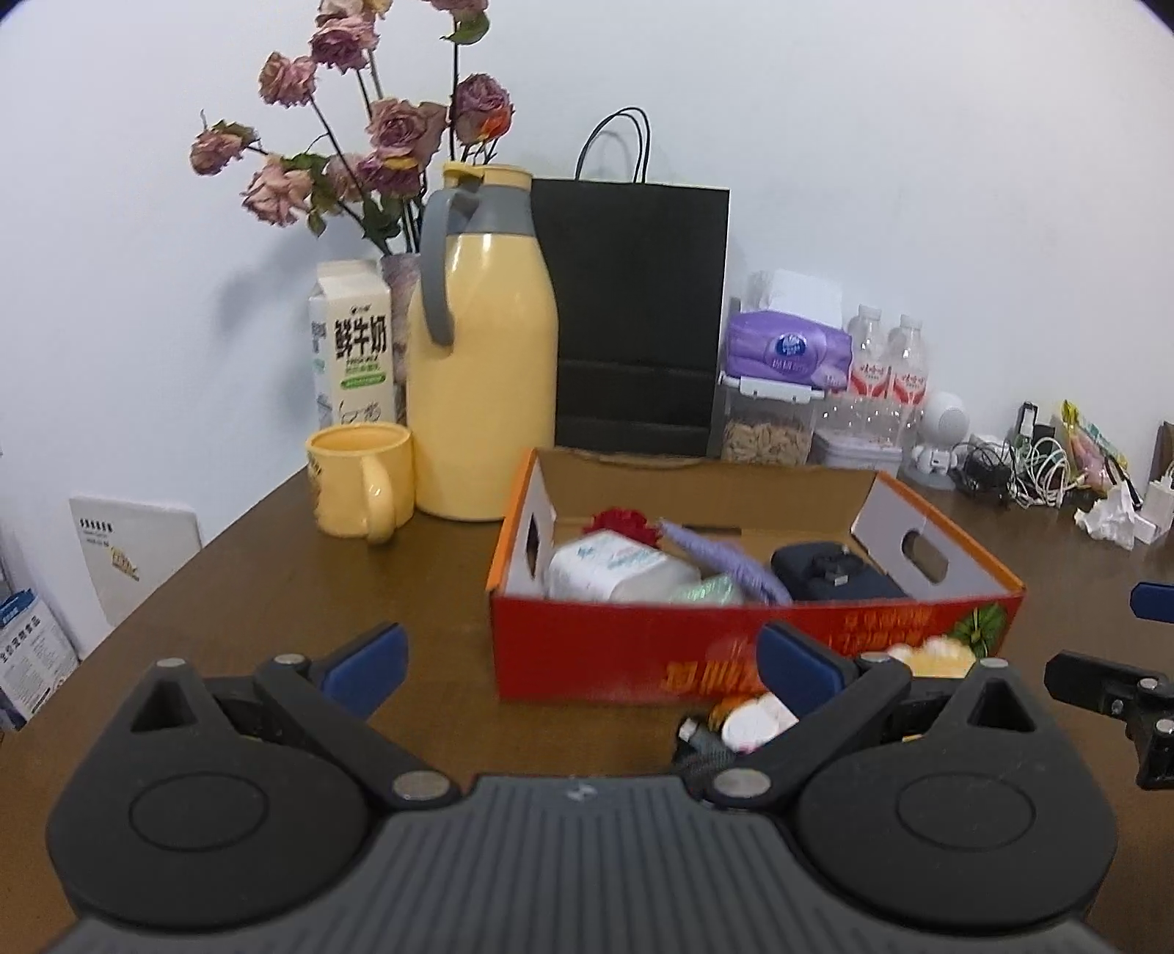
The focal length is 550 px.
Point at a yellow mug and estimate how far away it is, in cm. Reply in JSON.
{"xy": [360, 465], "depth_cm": 40.6}
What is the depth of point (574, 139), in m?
0.57
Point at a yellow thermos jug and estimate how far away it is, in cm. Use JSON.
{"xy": [483, 316], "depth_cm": 41.6}
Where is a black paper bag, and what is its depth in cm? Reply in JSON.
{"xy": [633, 256], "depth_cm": 53.1}
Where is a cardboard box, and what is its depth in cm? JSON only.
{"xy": [552, 650], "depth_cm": 25.8}
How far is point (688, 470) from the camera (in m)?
0.46
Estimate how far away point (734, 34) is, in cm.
50.2
